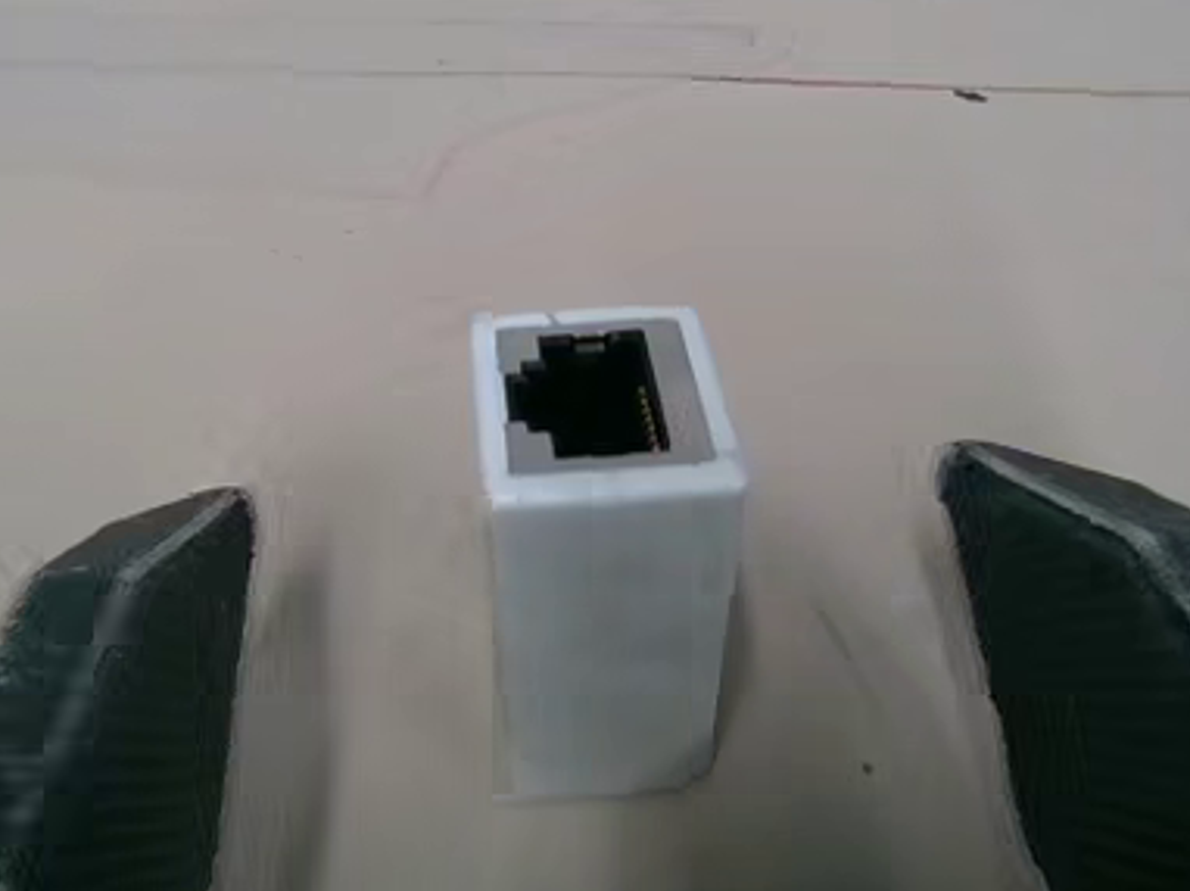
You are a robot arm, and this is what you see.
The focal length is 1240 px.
In real life, the white coupler @ column 609, row 540 is about 1.5 inches long.
For the white coupler @ column 609, row 540, the width is 0.6 inches.
From the lens, the white coupler @ column 609, row 540 is about 3.1 inches away.
